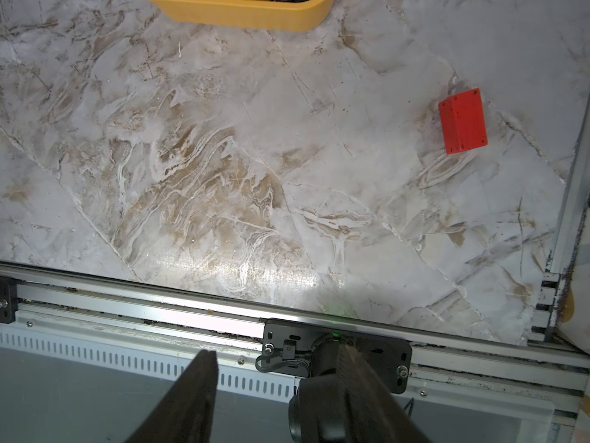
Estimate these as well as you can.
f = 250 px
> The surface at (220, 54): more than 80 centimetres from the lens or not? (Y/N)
N
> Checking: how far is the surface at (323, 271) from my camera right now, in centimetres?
I'd estimate 34.2 centimetres.
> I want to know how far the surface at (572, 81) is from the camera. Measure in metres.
0.299 metres.
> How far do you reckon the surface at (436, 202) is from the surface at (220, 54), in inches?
Roughly 12.8 inches.
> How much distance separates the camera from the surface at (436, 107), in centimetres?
Roughly 30.8 centimetres from the viewpoint.
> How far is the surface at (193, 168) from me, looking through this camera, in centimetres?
Depth: 33.4 centimetres.
